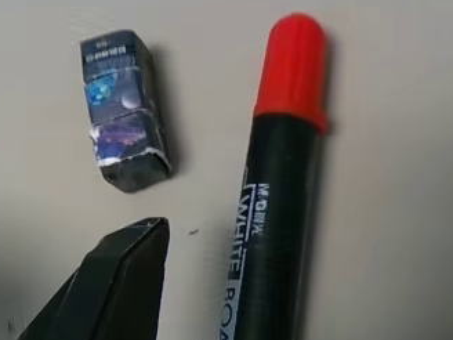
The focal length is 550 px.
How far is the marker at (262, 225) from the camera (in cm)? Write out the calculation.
Physical span: about 1.9 cm
Edges: (237, 222), (310, 233)
Span in the image = sqrt((310 - 237)^2 + (233 - 222)^2) = 74 px
Depth = focal length * physical span / span in the image = 550 * 1.9 / 74 = 14.1 cm
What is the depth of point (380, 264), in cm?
13.8
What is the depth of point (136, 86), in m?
0.140
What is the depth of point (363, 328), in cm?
13.4
